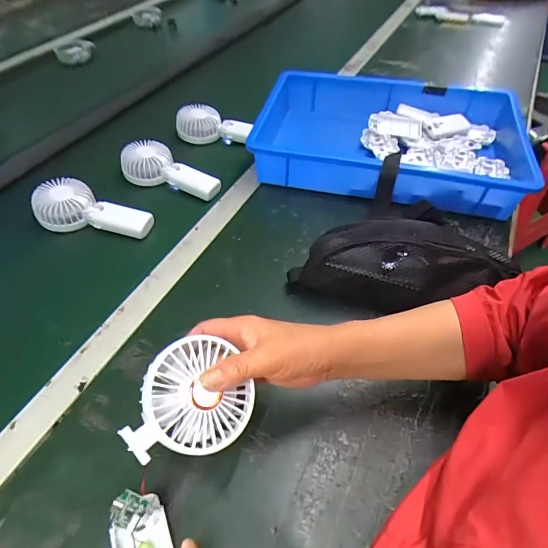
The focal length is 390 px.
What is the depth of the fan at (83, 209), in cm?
60.7
